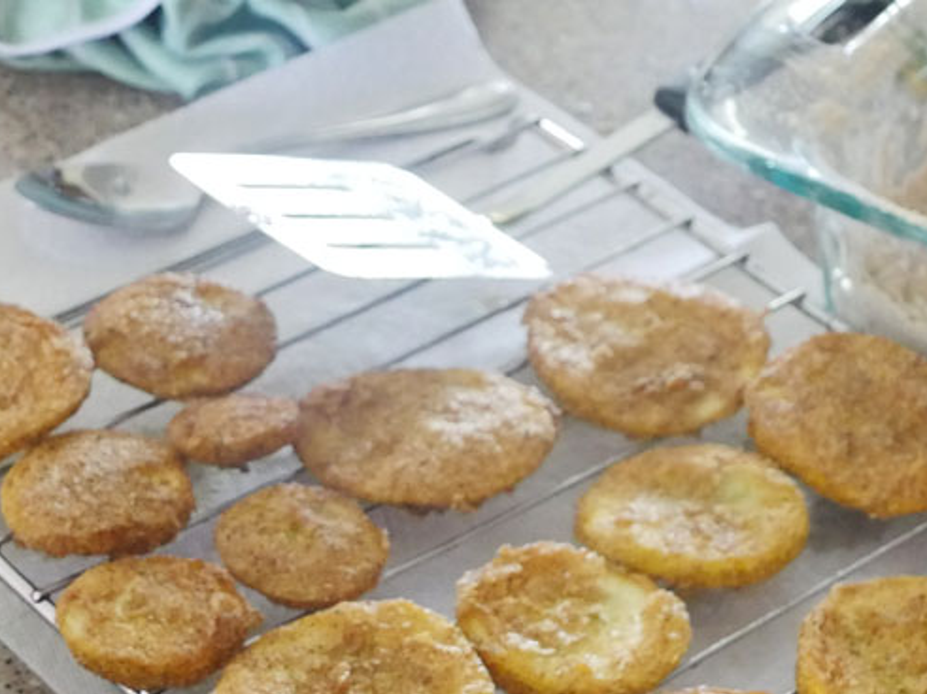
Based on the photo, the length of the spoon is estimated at 17.6 centimetres.
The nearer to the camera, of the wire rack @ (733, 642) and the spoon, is the wire rack.
